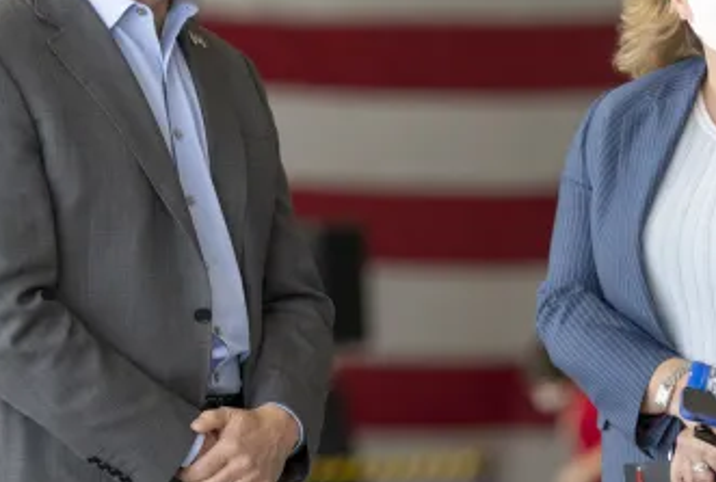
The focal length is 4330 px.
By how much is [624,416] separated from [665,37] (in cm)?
70

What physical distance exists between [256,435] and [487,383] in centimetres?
1125

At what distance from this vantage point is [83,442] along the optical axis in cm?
506

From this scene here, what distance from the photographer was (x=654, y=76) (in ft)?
19.8

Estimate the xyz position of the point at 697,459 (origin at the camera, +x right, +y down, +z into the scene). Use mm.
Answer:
(428, 275, 5456)

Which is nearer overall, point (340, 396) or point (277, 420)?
point (277, 420)

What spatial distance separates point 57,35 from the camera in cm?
533

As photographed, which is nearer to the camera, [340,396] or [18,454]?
[18,454]

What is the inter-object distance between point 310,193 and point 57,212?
36.2ft

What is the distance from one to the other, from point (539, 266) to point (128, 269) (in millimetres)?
11169

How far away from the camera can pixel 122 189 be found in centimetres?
522

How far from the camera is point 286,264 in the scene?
5.78 m

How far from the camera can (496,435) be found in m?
16.6

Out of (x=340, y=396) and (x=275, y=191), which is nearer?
(x=275, y=191)

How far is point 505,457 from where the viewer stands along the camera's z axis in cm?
1659

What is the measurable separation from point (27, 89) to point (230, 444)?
490mm

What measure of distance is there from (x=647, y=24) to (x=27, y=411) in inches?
54.5

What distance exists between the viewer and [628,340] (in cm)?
566

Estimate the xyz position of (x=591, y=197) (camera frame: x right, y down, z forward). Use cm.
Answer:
(32, -6, 593)

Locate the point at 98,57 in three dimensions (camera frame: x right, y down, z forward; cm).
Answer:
(-32, -23, 535)

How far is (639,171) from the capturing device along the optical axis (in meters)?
5.79
